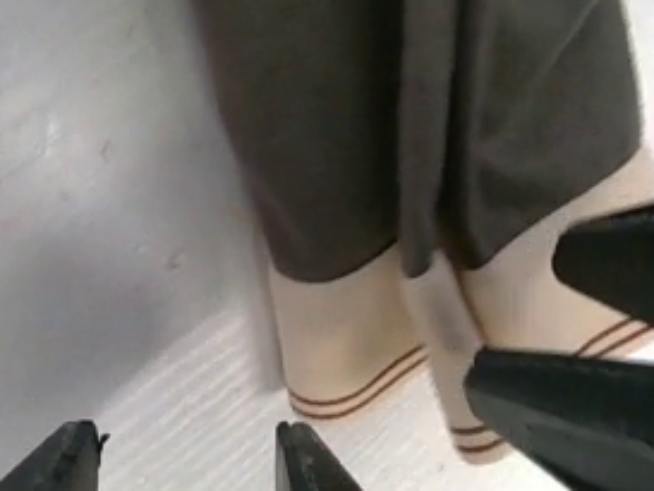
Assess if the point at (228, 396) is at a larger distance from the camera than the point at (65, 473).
Yes.
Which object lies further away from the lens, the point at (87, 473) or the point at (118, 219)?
The point at (118, 219).
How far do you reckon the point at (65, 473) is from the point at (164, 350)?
~6.3 cm.
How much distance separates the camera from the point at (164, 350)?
~17.6 cm.
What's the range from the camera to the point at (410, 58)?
~14.3 cm.
